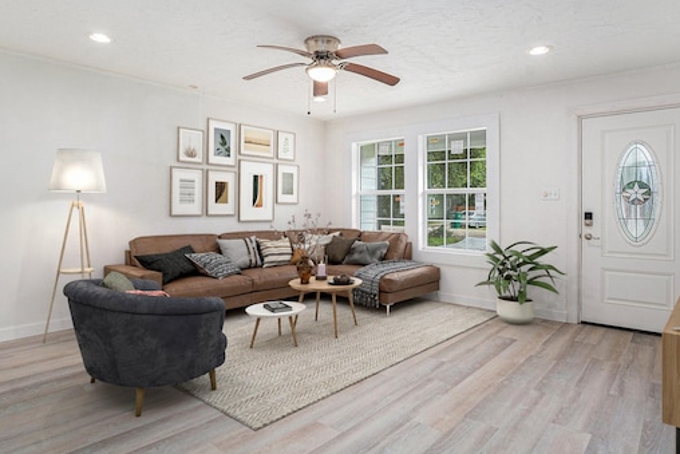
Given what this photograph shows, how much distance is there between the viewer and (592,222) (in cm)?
441

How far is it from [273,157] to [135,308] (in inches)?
155

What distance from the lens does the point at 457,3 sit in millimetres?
2841

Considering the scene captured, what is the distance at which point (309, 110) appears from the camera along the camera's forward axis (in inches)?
235

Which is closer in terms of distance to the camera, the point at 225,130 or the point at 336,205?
the point at 225,130

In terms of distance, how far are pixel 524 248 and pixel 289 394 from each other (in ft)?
10.9

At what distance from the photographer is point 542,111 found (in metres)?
4.67

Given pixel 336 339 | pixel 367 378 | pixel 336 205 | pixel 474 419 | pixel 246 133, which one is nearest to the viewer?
pixel 474 419

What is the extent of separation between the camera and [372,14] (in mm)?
2965

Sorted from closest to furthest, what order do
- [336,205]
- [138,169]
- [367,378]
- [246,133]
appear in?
[367,378] → [138,169] → [246,133] → [336,205]

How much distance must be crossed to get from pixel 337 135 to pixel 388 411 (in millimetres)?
4806

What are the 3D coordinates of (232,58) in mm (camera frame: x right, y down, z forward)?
(-977, -1526, 3869)

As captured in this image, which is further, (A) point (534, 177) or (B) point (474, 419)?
(A) point (534, 177)

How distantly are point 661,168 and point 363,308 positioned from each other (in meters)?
3.27

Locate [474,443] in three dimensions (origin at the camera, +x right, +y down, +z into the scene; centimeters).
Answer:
(69, 111, 217)

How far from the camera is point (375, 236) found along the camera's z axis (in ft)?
19.4

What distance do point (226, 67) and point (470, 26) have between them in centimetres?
227

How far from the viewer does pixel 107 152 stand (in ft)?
14.3

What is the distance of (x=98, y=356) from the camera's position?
2.46 meters

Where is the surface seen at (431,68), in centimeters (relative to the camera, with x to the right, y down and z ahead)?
(88, -153, 416)

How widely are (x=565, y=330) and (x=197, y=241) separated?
4.04 meters

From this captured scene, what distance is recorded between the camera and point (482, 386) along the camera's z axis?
9.41 ft

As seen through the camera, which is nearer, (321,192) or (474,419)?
(474,419)
